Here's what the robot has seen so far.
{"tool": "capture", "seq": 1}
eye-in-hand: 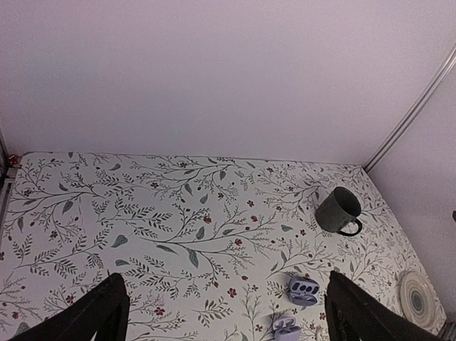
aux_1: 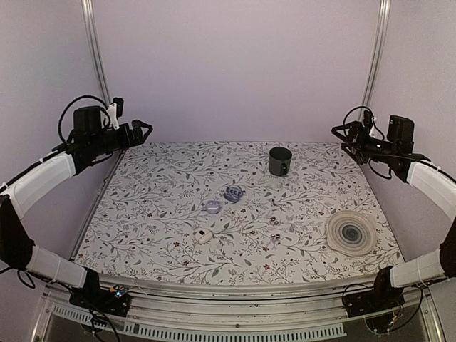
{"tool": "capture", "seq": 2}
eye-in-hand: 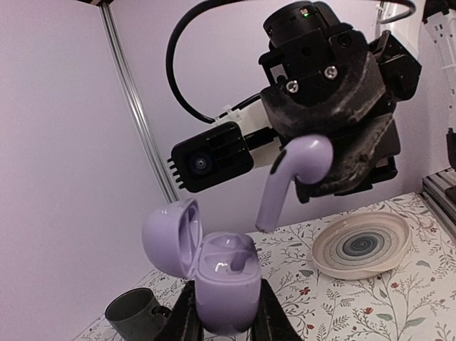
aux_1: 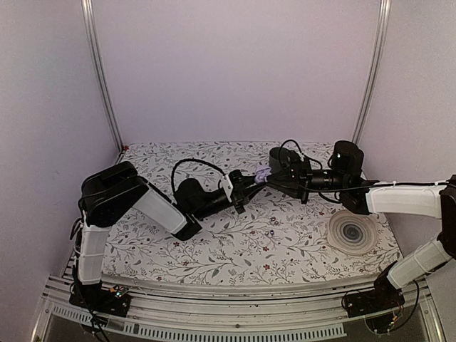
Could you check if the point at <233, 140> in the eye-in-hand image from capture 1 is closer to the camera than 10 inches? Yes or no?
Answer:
No.
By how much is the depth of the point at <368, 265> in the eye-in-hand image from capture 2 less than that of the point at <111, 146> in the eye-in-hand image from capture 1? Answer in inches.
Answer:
6.6
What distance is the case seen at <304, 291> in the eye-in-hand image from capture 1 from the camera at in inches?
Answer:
15.8
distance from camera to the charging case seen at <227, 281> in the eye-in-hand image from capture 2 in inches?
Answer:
2.4
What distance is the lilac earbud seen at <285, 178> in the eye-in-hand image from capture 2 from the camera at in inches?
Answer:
2.5
